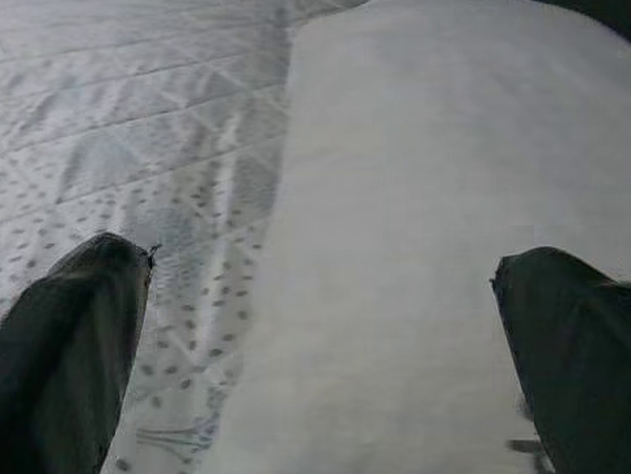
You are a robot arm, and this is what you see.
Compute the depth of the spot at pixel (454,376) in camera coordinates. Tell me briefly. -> Measured from the camera, the spot at pixel (454,376) is 19.0 centimeters away.
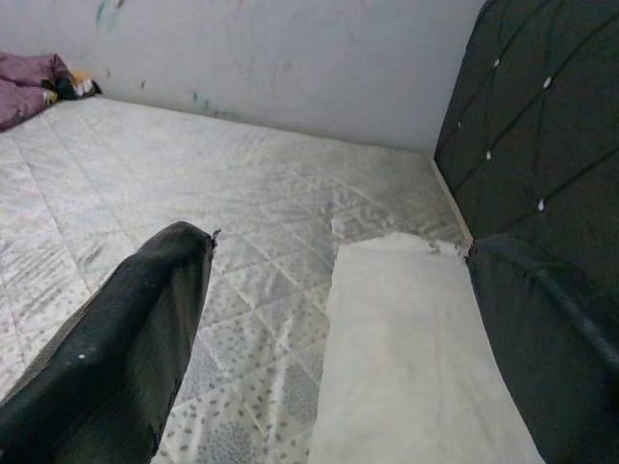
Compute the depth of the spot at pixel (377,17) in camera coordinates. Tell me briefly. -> Measured from the camera, the spot at pixel (377,17) is 116.3 centimeters away.
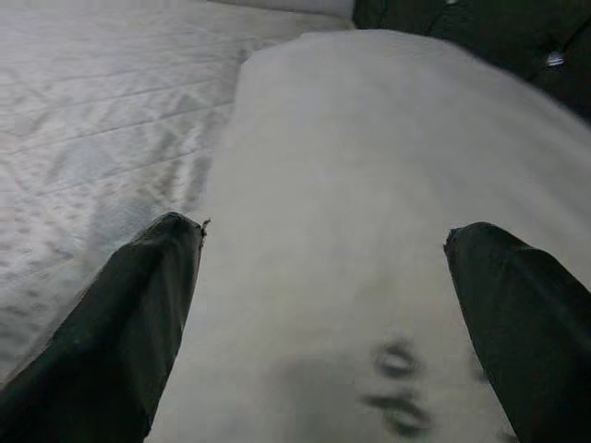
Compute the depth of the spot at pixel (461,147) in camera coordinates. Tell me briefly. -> Measured from the camera, the spot at pixel (461,147) is 21.3 centimeters away.
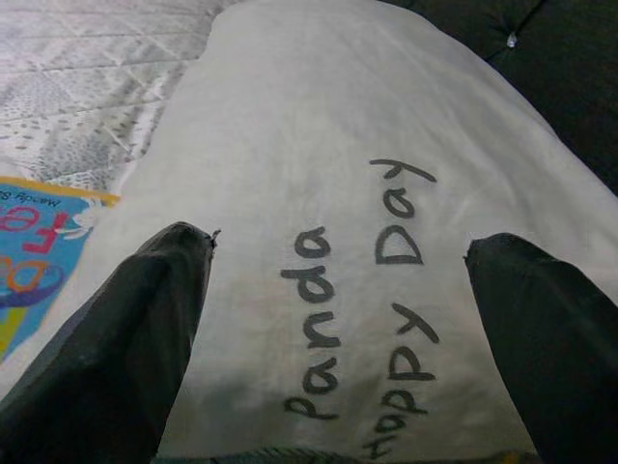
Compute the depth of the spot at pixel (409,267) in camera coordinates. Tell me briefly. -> Measured from the camera, the spot at pixel (409,267) is 16.7 centimeters away.
